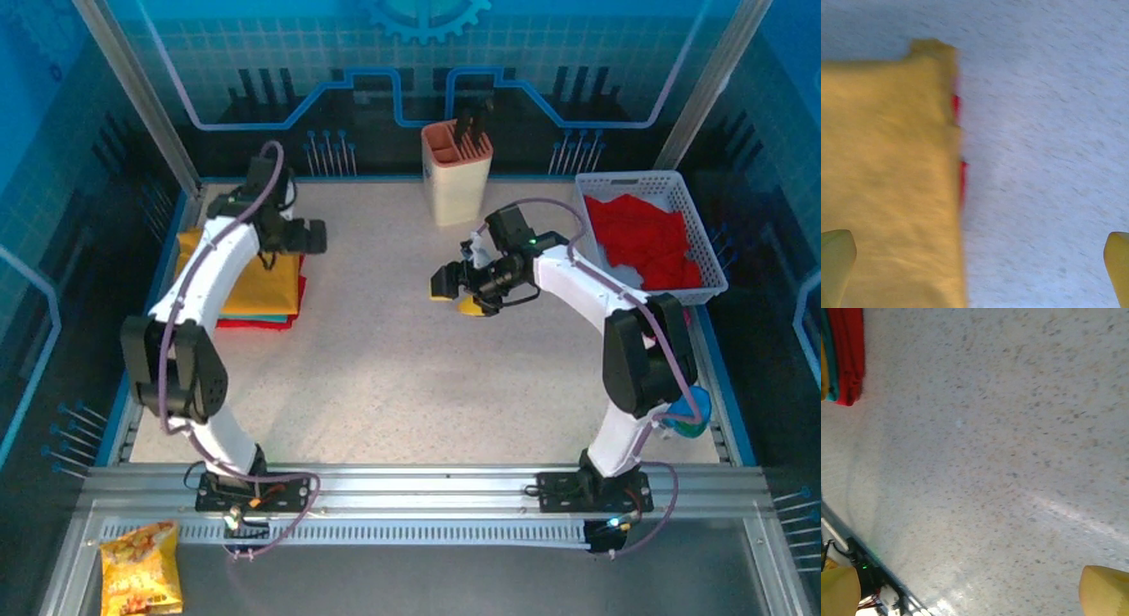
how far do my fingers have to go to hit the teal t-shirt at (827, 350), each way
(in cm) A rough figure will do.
left by 16 cm / up by 7 cm / forward by 27 cm

